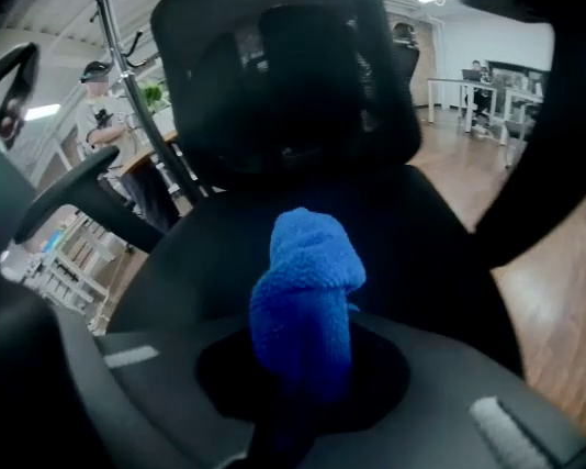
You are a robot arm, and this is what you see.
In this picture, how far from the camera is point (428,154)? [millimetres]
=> 1306
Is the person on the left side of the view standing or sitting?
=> Standing
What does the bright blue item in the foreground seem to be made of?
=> It seems to be made of soft, fuzzy fabric similar to terry cloth or microfibre.
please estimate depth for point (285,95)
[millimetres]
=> 209
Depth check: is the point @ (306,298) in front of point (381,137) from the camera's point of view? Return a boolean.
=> true
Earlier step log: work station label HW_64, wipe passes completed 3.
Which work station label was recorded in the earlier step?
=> HW_64
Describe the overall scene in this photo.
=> A wrist or gripper camera looks across a black office chair, with a bright blue fabric item in the foreground. Behind it is an open office or workshop with a wooden-looking floor, white tables and shelving. A person in a cap is on the left, and someone else is at a desk in the background.
